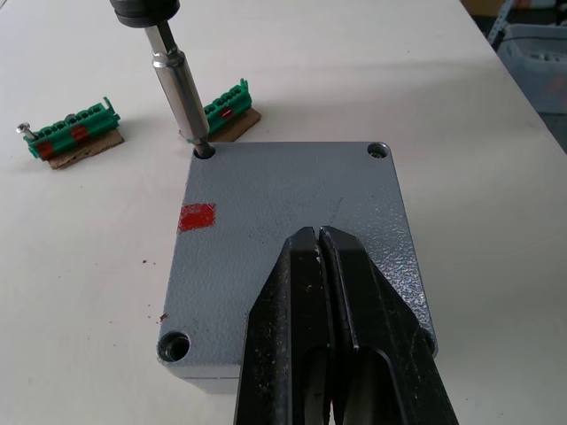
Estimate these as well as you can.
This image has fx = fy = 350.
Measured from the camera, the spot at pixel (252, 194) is 4.5 inches away.
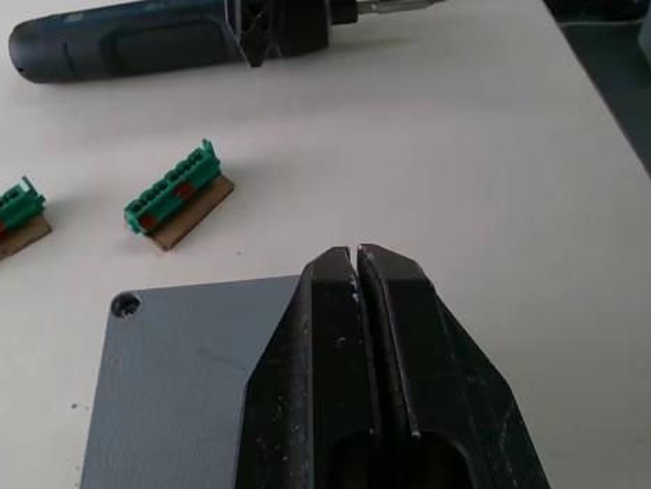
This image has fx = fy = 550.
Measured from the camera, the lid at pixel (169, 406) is 5.2 inches away.
